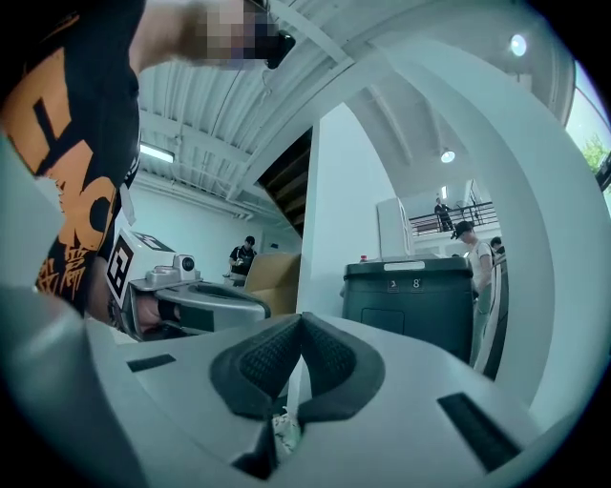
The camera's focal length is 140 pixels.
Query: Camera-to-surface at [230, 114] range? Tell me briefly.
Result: About 47.7in.
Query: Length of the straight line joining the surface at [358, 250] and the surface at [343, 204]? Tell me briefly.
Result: Close to 14.8in.
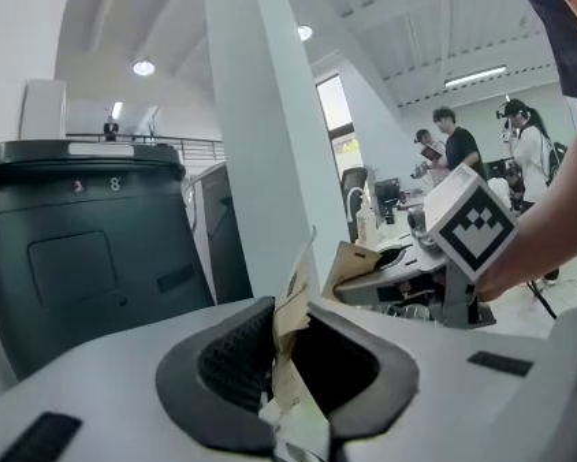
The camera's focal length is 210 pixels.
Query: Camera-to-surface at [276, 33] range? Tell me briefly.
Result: About 15.7in.
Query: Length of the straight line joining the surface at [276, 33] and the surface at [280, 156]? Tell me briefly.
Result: Close to 14.2in.
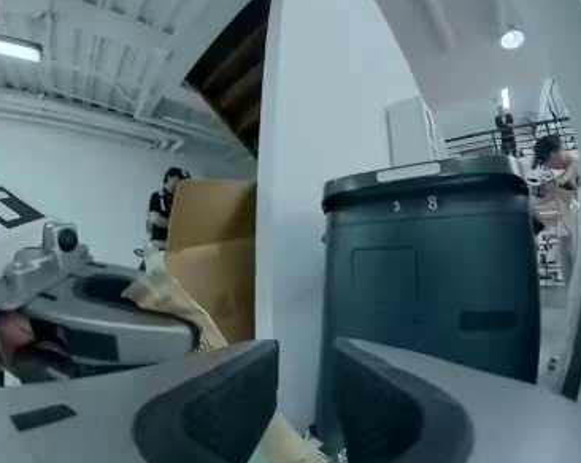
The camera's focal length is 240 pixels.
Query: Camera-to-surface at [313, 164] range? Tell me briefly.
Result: About 36.0in.
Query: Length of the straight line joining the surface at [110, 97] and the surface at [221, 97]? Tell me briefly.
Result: Close to 57.9in.
